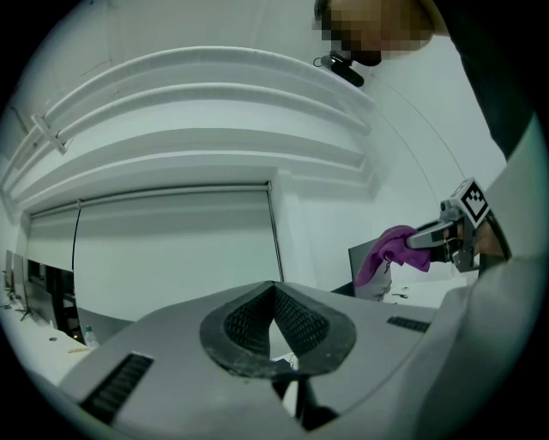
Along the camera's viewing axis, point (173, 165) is 61.8cm out.
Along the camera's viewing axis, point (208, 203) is 82.6cm out.
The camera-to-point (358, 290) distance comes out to 44.5cm.
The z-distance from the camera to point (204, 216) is 79.3cm.
